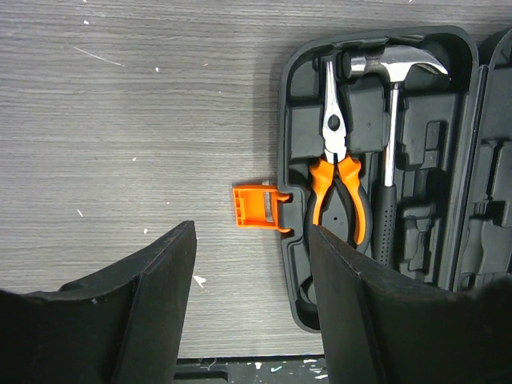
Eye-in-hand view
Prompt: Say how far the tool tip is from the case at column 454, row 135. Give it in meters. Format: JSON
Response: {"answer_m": 0.189}

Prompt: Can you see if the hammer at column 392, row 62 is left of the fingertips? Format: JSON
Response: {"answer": false}

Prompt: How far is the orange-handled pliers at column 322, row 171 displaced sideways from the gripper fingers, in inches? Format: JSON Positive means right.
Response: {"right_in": 2.1}

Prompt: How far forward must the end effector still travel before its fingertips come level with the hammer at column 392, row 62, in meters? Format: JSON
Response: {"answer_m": 0.132}

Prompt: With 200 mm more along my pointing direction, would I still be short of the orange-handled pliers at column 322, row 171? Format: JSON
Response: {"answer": false}

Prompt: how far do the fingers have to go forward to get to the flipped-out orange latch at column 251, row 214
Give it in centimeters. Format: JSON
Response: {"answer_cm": 7.9}

